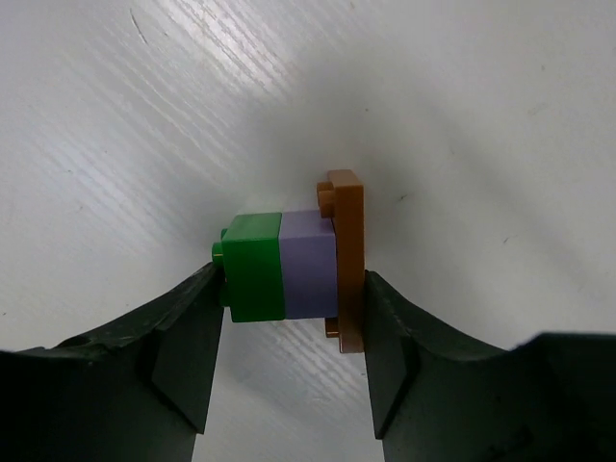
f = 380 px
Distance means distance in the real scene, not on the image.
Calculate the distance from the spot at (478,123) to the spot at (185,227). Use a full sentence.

The Euclidean distance from the spot at (478,123) to the spot at (185,227) measures 12.4 centimetres.

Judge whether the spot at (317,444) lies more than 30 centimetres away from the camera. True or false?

false

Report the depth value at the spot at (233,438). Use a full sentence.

Looking through the camera, the spot at (233,438) is about 19.1 centimetres away.

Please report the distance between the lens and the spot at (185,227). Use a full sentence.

The distance between the camera and the spot at (185,227) comes out to 15.5 centimetres.

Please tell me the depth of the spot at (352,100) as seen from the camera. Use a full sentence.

The range from the camera to the spot at (352,100) is 14.2 centimetres.

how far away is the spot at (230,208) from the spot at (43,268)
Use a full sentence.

The spot at (43,268) and the spot at (230,208) sit about 8.4 centimetres from each other.

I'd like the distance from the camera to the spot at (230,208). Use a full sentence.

Looking through the camera, the spot at (230,208) is about 15.3 centimetres away.

